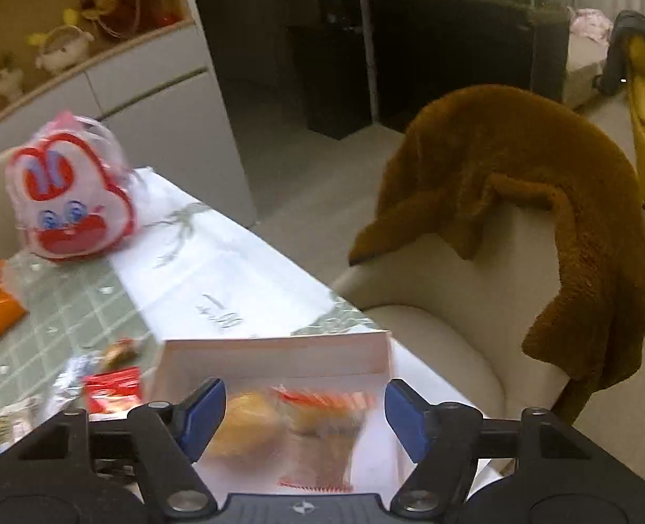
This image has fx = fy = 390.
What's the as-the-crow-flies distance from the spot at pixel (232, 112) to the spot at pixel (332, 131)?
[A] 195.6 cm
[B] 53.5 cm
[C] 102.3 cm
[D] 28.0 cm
C
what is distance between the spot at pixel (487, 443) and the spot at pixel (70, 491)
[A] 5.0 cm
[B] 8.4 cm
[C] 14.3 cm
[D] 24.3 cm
B
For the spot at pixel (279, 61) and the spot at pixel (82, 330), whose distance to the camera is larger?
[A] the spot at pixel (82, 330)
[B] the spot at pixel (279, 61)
B
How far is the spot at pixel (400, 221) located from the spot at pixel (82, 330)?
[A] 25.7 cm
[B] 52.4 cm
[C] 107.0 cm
B
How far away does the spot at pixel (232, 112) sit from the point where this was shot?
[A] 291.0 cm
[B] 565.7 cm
A
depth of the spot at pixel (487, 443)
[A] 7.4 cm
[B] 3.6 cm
A
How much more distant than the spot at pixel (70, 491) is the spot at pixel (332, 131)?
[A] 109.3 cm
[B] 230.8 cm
B
